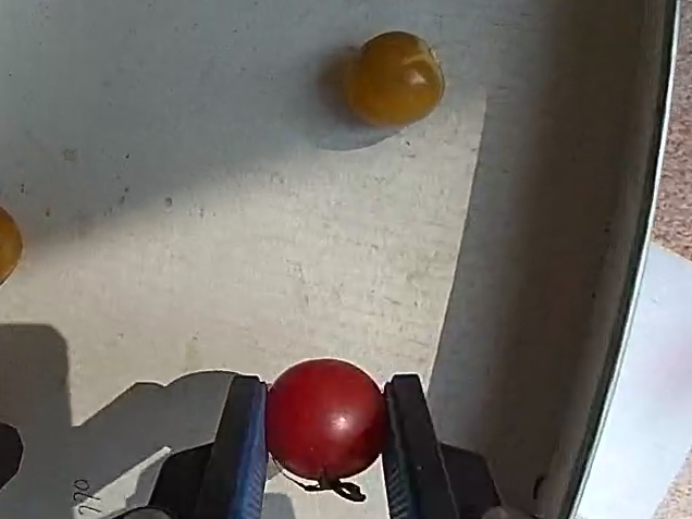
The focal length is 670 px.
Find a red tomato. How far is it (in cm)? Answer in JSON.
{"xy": [322, 408], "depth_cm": 11.4}
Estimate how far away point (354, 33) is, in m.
0.160
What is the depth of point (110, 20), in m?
0.183
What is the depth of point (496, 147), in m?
0.150
